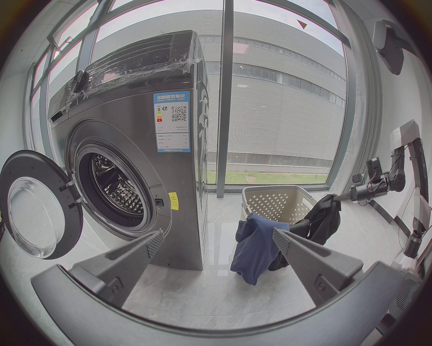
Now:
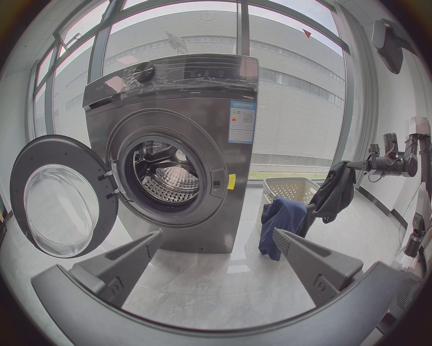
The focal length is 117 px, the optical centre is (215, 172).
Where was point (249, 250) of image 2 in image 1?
[224, 269]
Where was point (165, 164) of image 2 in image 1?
hidden
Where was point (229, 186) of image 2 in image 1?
[172, 206]
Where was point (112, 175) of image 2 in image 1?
[73, 185]
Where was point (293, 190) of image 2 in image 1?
[283, 201]
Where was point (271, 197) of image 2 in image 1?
[246, 213]
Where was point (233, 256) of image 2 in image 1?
[204, 274]
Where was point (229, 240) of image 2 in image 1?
[194, 258]
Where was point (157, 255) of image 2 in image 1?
hidden
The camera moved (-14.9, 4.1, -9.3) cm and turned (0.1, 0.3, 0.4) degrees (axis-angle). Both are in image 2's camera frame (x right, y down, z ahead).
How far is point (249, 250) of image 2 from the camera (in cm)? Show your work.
Match in image 1: (224, 269)
Lens distortion: too large to triangulate
Estimated depth ≈ 59.2 cm
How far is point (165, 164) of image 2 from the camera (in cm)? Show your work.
Match in image 1: hidden, so can't triangulate
Estimated depth ≈ 63.4 cm
